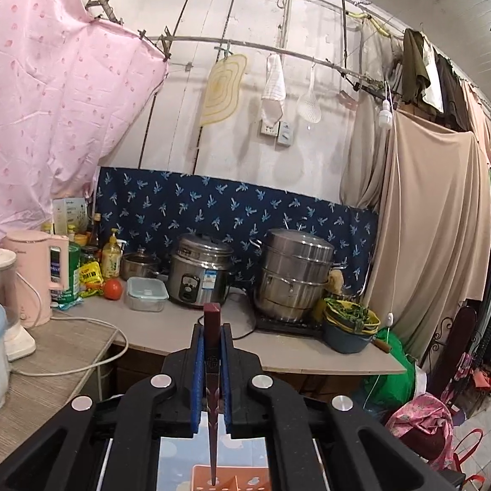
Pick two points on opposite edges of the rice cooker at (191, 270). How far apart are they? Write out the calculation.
Physical span ≈ 22.7 cm
Edge pixels: (170, 267), (228, 276)
Apparent span = √((228 − 170)² + (276 − 267)²) = 59 px
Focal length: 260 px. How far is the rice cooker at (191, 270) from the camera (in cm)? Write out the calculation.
Distance = focal length × physical span / apparent span = 260 × 22.7 / 59 = 100.0 cm
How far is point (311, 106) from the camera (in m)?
0.980
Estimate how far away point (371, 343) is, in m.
0.935
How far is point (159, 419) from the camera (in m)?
0.061
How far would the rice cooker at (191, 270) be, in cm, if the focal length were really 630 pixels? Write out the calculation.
Distance = focal length × physical span / apparent span = 630 × 22.7 / 59 = 242.4 cm
